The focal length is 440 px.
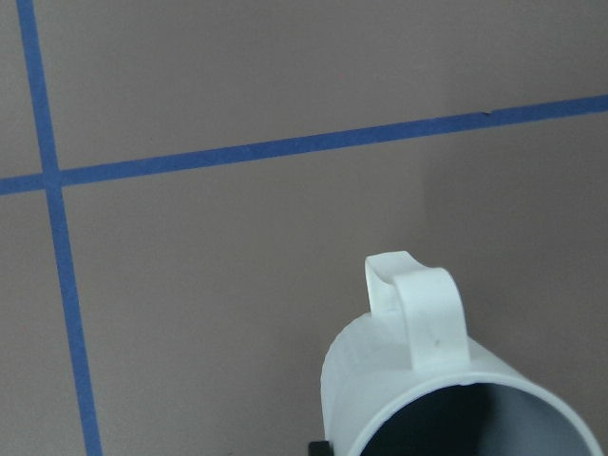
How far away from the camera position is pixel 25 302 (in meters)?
0.270

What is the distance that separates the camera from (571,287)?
26.6 centimetres

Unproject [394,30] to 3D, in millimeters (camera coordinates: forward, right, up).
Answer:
(262, 53, 118)

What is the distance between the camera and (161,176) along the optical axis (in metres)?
0.267

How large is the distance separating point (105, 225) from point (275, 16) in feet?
0.529

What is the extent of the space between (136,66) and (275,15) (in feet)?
0.289

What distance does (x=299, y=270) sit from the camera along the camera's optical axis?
0.268 meters

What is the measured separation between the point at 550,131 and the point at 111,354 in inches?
11.72

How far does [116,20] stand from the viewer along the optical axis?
0.863 ft

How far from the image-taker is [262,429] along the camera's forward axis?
0.272 metres

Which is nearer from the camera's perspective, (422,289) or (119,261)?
(422,289)

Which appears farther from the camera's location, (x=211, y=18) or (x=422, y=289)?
(x=211, y=18)

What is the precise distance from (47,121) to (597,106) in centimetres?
33.0

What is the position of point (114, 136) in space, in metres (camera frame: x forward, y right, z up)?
(0.266, -0.114, 0.057)

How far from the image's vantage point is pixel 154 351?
271mm

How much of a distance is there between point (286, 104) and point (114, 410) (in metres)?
0.215

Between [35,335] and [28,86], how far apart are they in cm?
15.2

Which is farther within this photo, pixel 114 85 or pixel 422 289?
pixel 114 85

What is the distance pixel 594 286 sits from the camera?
26.6 centimetres

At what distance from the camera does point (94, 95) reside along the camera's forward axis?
0.265 m

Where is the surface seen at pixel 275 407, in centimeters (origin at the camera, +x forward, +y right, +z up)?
(27.1, -1.7, -10.8)
